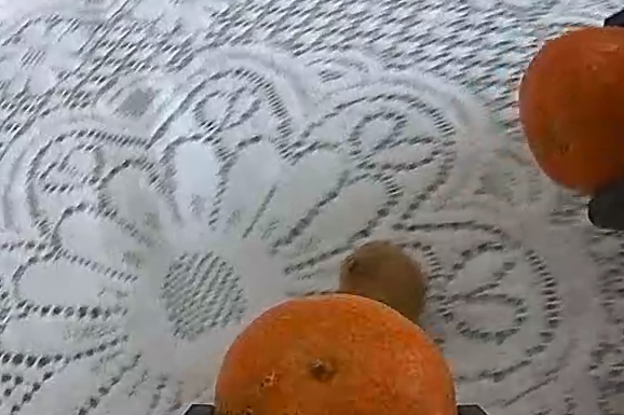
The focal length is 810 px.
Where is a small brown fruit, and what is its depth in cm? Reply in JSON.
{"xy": [366, 270], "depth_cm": 23.9}
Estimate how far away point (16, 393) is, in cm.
25.1
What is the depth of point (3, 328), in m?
0.267
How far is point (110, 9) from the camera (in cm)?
37.7
